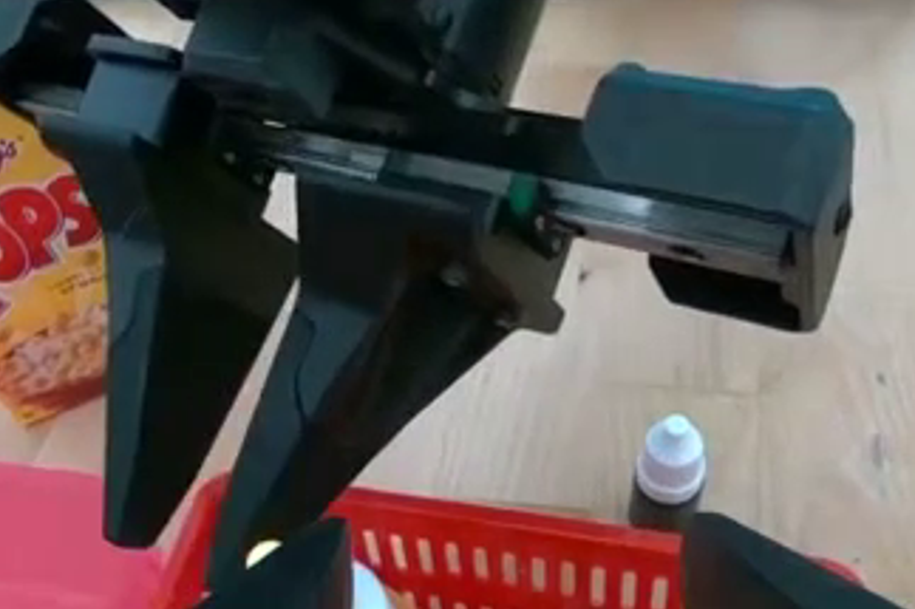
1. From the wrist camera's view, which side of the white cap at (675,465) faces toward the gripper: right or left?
left
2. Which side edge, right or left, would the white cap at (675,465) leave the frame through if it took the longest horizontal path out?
left
